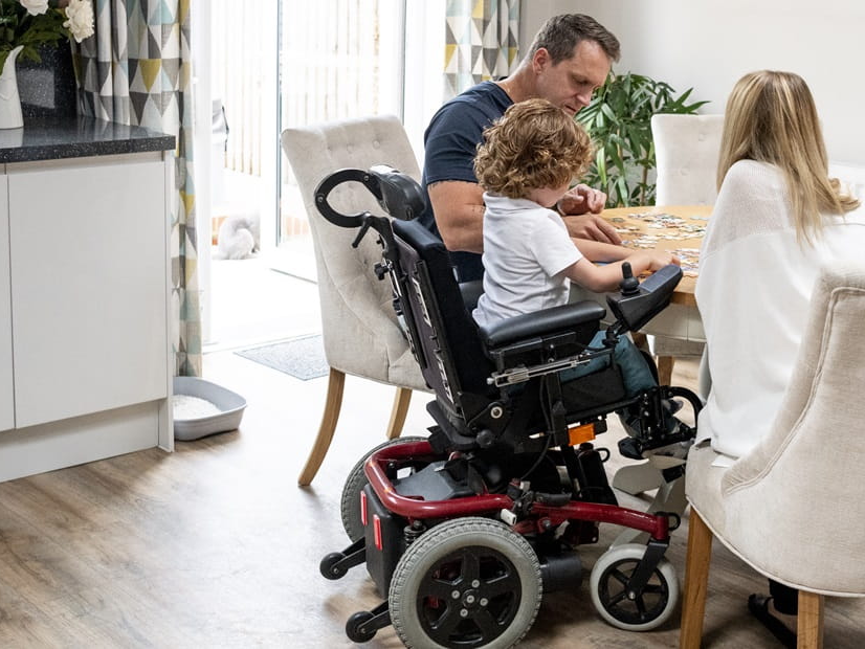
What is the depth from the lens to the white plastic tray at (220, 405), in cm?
369.4
